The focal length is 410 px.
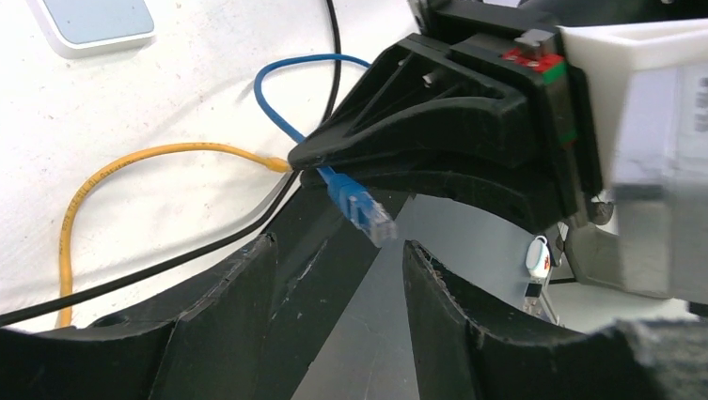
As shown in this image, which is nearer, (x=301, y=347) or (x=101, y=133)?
(x=101, y=133)

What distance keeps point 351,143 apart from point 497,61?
0.070 meters

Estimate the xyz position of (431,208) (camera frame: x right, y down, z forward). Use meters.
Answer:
(0.110, 0.013, 0.581)

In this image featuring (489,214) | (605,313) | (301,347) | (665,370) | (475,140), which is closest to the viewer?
(665,370)

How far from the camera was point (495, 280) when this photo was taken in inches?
27.85

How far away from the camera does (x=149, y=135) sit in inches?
12.49

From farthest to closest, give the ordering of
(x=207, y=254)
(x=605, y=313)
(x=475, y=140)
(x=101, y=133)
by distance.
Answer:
(x=605, y=313) > (x=207, y=254) > (x=101, y=133) > (x=475, y=140)

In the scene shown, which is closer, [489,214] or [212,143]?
[212,143]

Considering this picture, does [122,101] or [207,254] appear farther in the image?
[207,254]

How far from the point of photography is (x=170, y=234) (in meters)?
0.323

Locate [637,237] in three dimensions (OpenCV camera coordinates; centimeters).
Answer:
(5.7, 0.7, 8.1)

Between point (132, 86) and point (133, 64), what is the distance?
18 mm

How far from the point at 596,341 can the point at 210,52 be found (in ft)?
1.257

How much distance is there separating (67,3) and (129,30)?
0.038 m

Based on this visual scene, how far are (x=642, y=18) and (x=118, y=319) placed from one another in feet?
0.596

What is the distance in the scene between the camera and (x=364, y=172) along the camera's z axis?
0.184 meters

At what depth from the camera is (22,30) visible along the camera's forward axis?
0.264 metres

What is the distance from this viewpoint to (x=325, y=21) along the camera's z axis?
46.1 centimetres

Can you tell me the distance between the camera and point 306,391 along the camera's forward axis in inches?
15.96

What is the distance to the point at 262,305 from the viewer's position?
0.130 meters

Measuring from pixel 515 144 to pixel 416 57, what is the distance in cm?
7.2

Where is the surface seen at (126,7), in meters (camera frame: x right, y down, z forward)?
(-0.165, -0.139, 0.291)

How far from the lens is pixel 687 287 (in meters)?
0.087
